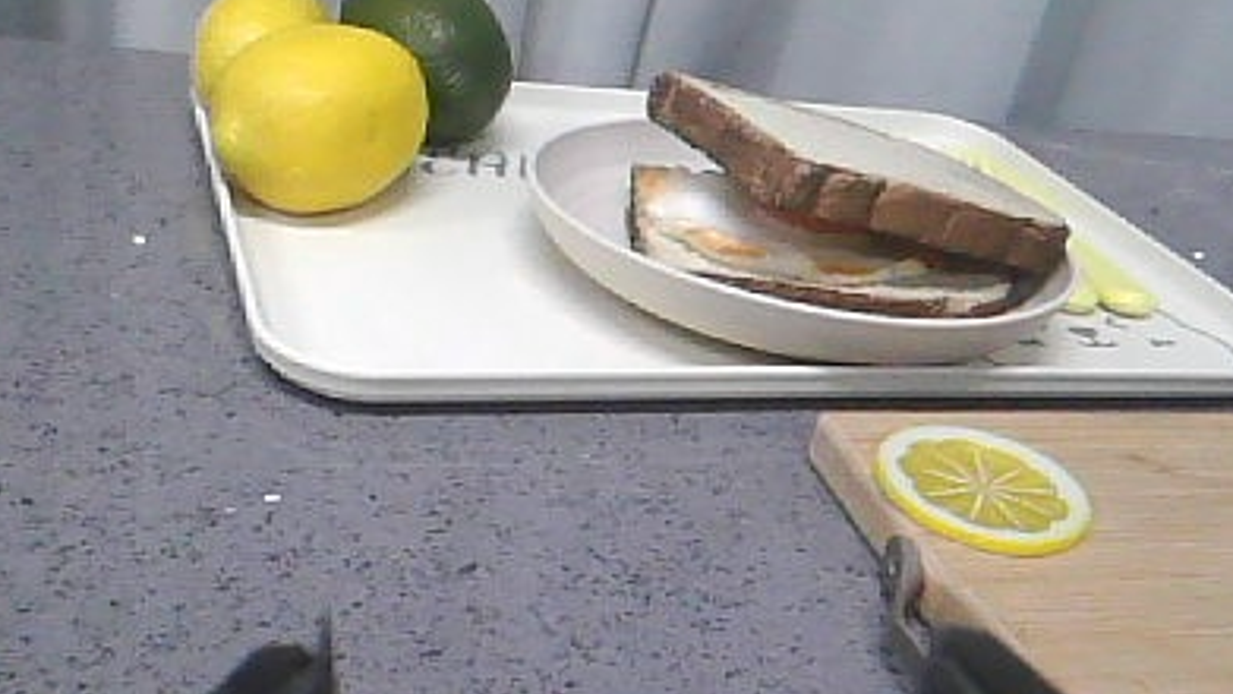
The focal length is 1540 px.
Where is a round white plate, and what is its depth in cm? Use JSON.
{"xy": [584, 168], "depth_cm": 59.6}
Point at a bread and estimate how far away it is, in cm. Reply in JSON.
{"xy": [808, 162], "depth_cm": 48.0}
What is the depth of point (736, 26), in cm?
78.9
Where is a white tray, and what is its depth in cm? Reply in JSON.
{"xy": [430, 294], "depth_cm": 50.7}
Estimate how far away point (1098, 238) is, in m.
0.657
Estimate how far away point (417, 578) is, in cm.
36.5
